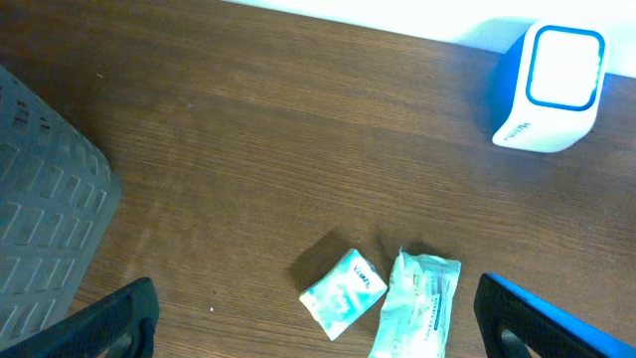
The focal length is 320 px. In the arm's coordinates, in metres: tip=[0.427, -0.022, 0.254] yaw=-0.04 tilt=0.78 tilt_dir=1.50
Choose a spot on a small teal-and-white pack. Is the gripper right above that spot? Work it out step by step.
Small teal-and-white pack: at (341, 296)
Spot straight below the gripper: (311, 289)
Gap right in the image ≈ 0.029 m
Gap up in the image ≈ -0.006 m
Image right, in the arm's axes = (cos(yaw), sin(yaw)) = (cos(-0.04), sin(-0.04)) = (0.999, -0.040)
Image up, in the arm's axes = (-sin(yaw), cos(yaw)) = (0.040, 0.999)
Move = gap right * image right + gap up * image up = 0.029 * (0.999, -0.040) + (-0.006) * (0.040, 0.999) = (0.029, -0.007) m
Goal = tip + move = (0.427, -0.022) + (0.029, -0.007) = (0.456, -0.029) m
Length of the move = sqrt(0.029^2 + (-0.007)^2) = 0.030 m
Lined up (within 0.02 m)? 0.030 >= 0.02, so no
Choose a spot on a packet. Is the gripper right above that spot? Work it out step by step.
Packet: at (411, 336)
Spot straight below the gripper: (311, 289)
Gap right in the image ≈ 0.095 m
Gap up in the image ≈ -0.041 m
Image right, in the arm's axes = (cos(yaw), sin(yaw)) = (cos(-0.04), sin(-0.04)) = (0.999, -0.040)
Image up, in the arm's axes = (-sin(yaw), cos(yaw)) = (0.040, 0.999)
Move = gap right * image right + gap up * image up = 0.095 * (0.999, -0.040) + (-0.041) * (0.040, 0.999) = (0.093, -0.045) m
Goal = tip + move = (0.427, -0.022) + (0.093, -0.045) = (0.520, -0.067) m
Length of the move = sqrt(0.093^2 + (-0.045)^2) = 0.103 m
Lined up (within 0.02 m)? 0.103 >= 0.02, so no
